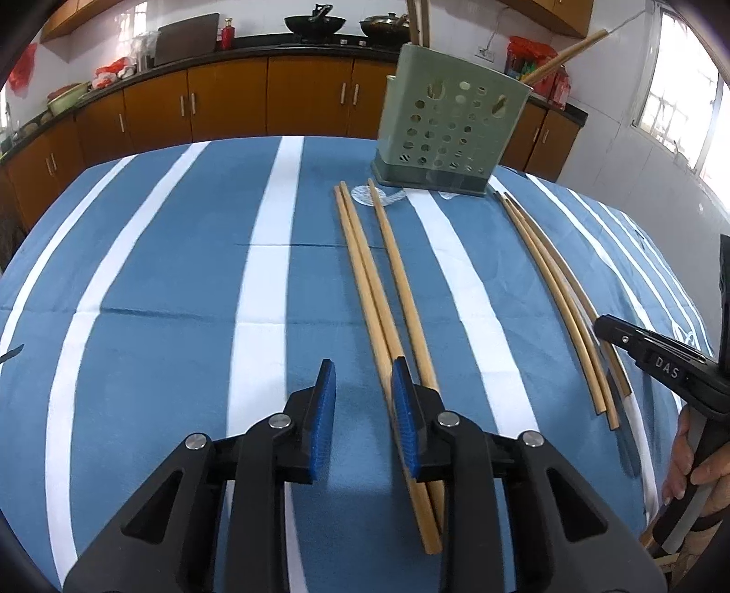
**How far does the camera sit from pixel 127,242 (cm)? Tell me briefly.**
From the viewpoint of this photo, pixel 127,242 is 16.8 cm away.

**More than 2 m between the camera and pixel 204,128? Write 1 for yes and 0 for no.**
0

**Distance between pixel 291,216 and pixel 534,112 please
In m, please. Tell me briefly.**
The distance from pixel 291,216 to pixel 534,112 is 1.769 m.

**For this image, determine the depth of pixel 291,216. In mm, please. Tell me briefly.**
The z-distance from the camera to pixel 291,216 is 210 mm.

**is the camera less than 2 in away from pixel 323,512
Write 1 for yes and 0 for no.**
0

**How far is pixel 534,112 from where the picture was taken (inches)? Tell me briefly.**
From the viewpoint of this photo, pixel 534,112 is 46.2 in away.

